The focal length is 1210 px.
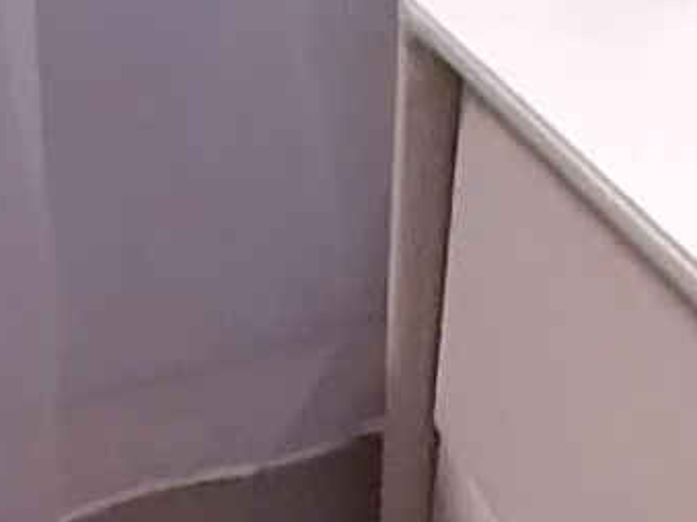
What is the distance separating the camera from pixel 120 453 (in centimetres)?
51.9

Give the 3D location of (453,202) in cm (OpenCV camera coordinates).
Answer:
(3.5, -2.0, 40.5)

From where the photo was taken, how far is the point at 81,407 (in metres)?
0.511

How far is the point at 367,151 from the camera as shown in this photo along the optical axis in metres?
0.472

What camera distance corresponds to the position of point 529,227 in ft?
1.317

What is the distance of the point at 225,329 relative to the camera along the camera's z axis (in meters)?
0.499

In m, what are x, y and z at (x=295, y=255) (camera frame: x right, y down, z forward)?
(-0.021, -0.002, 0.488)

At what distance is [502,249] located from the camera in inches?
16.18

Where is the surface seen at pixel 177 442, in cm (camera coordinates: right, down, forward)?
(-7.2, 7.7, 52.0)

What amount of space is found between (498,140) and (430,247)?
0.182ft

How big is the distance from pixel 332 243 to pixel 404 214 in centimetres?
8.0

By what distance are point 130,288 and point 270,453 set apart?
9.7 cm

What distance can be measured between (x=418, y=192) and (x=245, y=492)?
0.193 metres

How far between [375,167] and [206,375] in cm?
11.2

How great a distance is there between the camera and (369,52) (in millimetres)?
456

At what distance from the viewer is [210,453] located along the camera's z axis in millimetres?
524

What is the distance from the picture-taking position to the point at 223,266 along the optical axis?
48.4 centimetres

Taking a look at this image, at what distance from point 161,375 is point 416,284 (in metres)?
0.130
